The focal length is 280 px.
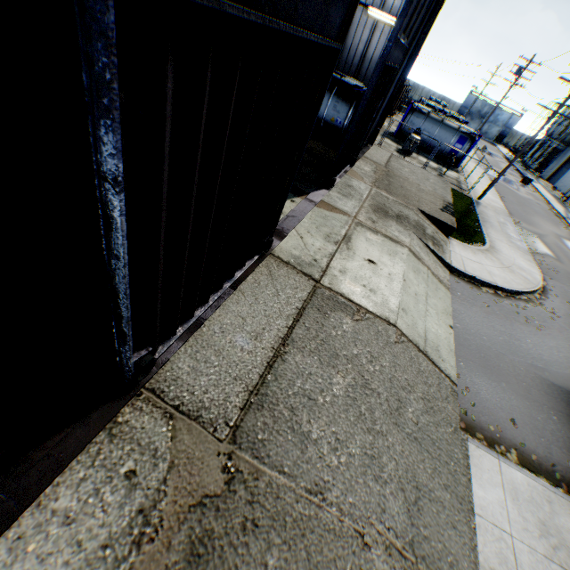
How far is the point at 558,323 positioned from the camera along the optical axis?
38.7ft

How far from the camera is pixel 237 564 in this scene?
327 centimetres

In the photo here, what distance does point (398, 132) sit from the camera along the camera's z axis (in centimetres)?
2762

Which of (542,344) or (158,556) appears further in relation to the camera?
(542,344)

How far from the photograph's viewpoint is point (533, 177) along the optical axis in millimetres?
41531

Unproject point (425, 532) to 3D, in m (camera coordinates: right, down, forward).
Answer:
(2.15, 3.78, 4.36)

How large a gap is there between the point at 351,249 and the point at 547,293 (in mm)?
11494

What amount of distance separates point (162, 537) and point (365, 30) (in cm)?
2230

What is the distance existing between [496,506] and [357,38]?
2152 centimetres

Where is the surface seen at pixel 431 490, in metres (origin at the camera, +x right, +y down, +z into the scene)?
(2.50, 3.50, 4.86)

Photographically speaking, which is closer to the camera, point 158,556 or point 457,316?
point 158,556

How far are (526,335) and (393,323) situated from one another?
22.4 ft

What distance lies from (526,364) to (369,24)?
1858cm

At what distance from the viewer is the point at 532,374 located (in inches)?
346

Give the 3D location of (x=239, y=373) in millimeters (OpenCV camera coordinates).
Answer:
(-788, 1523, 4898)

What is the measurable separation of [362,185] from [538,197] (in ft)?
103

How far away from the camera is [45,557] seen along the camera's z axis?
9.38ft

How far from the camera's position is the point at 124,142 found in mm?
2074

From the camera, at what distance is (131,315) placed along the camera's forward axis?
3375 mm

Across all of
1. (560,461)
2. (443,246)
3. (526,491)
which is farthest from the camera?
(443,246)

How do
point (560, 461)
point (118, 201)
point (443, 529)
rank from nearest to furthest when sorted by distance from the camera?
point (118, 201), point (443, 529), point (560, 461)

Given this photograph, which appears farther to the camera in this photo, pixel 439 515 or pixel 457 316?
pixel 457 316

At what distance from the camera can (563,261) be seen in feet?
59.4
